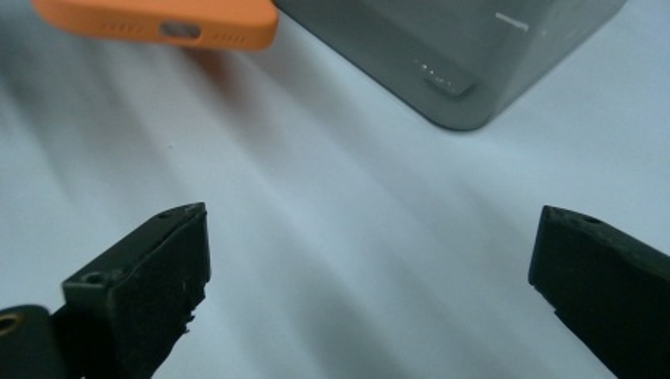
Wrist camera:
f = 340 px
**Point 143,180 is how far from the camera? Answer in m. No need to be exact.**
0.16 m.

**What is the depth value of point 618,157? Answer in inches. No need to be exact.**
6 in.

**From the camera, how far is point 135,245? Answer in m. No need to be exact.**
0.07 m.

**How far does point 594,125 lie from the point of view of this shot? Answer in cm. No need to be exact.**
17 cm.

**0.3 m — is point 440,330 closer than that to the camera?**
Yes.

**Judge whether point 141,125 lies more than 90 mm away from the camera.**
Yes.

